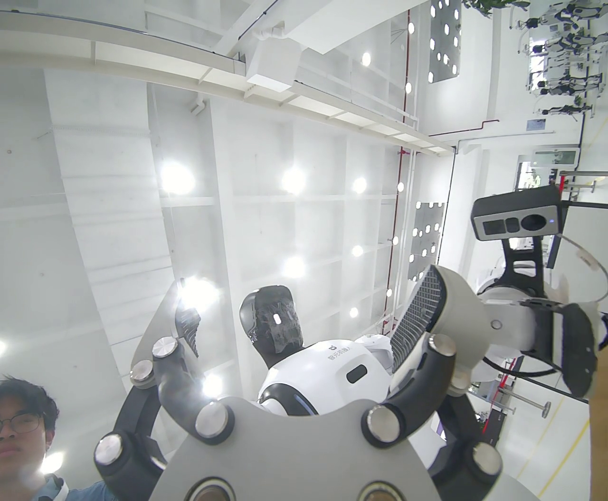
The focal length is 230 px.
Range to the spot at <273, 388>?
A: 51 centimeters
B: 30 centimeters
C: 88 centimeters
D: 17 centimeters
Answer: A
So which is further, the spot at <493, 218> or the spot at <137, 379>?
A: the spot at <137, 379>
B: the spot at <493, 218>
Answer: B
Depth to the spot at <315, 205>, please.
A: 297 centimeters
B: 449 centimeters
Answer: B
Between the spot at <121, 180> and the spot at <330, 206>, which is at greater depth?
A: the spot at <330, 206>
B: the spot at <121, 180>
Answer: A
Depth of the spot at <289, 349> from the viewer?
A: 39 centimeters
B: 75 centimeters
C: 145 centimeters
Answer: B
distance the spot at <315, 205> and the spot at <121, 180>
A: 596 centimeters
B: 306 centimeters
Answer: B
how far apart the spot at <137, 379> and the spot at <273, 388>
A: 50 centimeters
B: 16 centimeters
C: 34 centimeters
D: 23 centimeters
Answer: A
